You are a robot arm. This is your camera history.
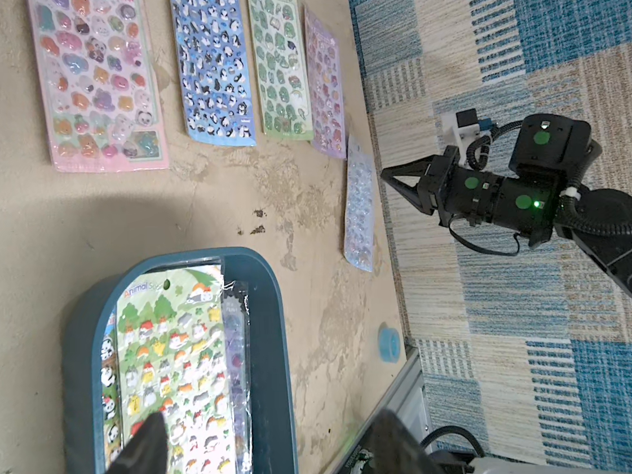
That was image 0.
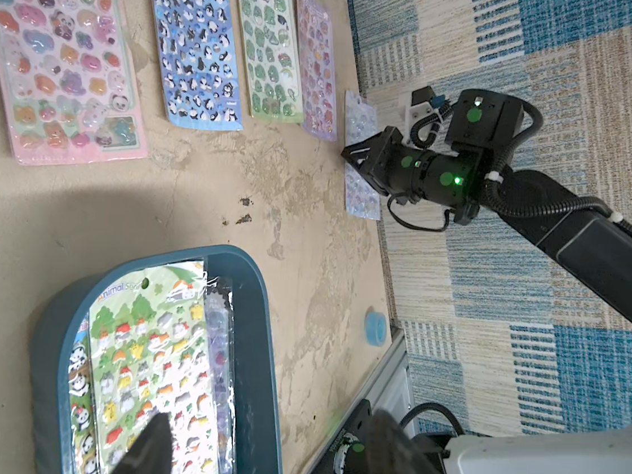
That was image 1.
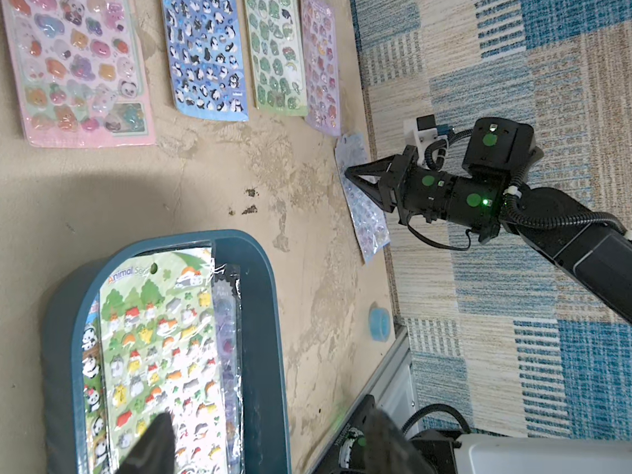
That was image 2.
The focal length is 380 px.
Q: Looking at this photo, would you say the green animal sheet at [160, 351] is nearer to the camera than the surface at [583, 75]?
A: Yes
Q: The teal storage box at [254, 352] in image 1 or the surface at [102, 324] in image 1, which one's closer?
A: The surface at [102, 324] in image 1
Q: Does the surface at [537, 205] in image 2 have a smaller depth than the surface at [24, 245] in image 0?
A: No
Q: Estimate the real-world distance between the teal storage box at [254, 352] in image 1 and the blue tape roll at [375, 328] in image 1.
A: 36.6 cm
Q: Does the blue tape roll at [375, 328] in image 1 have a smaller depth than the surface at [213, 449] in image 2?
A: No
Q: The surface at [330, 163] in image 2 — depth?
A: 53.3 cm
